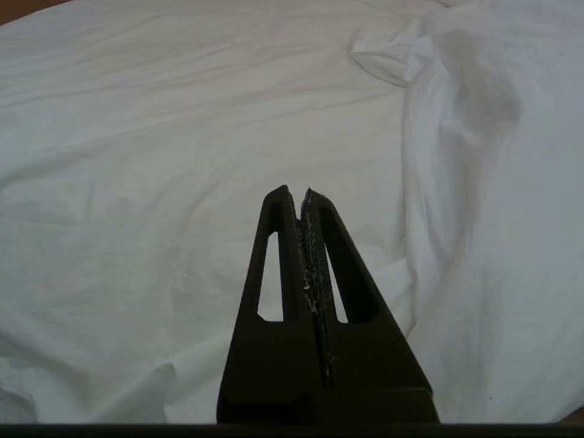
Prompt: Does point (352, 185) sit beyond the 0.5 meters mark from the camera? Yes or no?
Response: No.

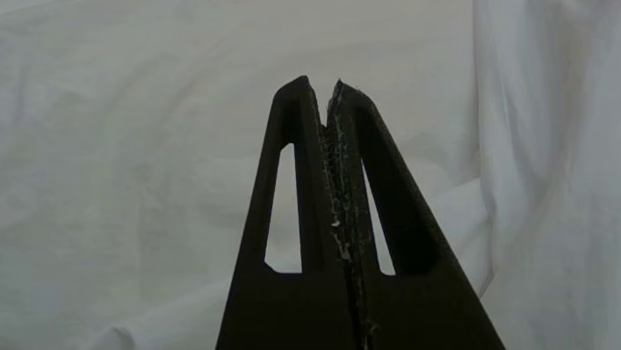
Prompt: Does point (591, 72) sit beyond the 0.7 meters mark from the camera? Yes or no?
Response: No.

